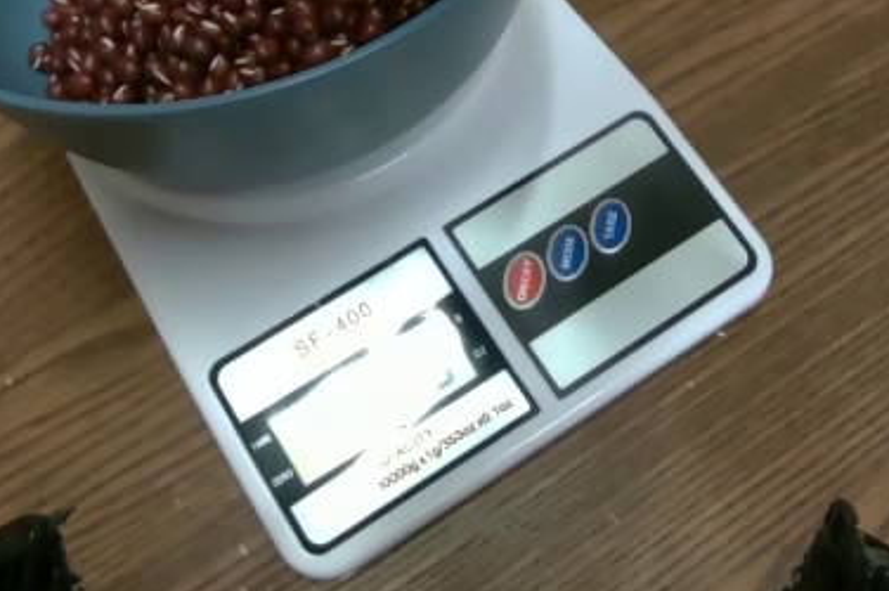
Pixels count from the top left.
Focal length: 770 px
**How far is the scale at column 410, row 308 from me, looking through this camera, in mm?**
204 mm

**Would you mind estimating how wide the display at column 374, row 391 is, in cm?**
6.7 cm

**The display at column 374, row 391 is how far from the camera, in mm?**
198 mm

